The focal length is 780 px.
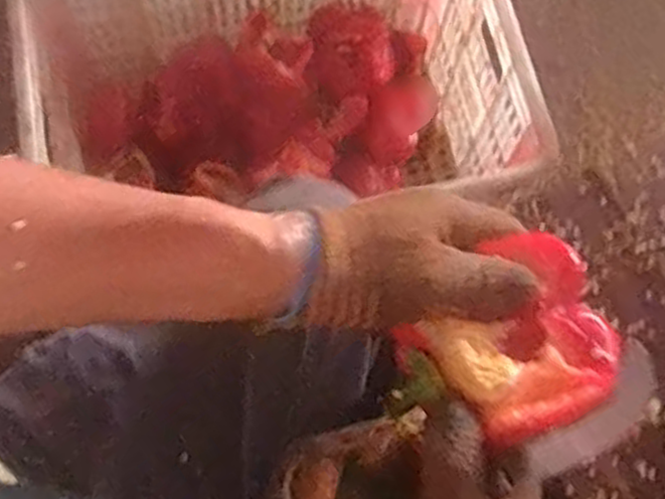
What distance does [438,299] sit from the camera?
384mm

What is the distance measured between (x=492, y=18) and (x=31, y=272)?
63.9cm

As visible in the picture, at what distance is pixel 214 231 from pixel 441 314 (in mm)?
123

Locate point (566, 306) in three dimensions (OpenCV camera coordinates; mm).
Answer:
(124, 30, 423)

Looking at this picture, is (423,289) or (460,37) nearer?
(423,289)

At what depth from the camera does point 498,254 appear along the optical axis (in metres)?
0.412

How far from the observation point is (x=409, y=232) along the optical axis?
37.5 centimetres

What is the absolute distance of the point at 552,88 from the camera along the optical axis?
45.11 inches

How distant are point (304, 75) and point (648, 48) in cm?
53.9

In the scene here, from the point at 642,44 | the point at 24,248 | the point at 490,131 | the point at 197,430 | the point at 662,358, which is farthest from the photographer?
the point at 642,44

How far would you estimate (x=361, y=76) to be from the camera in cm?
102.0

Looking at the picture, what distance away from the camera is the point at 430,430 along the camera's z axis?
1.256ft

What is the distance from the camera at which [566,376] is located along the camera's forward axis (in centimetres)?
38.9

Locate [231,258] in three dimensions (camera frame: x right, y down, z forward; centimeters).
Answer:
(-5.0, 0.4, 37.8)

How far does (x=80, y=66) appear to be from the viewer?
1042 millimetres

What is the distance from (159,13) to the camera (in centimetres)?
98.0

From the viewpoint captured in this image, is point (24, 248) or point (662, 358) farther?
point (662, 358)

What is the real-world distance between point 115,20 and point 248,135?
226 mm

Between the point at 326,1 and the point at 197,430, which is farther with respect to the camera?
the point at 326,1

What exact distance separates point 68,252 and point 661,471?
19.45 inches

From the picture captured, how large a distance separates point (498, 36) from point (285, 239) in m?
0.553

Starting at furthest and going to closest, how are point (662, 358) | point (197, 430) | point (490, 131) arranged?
point (490, 131) > point (662, 358) > point (197, 430)

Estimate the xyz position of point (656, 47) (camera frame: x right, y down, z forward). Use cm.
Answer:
(48.3, -30.4, 119.3)
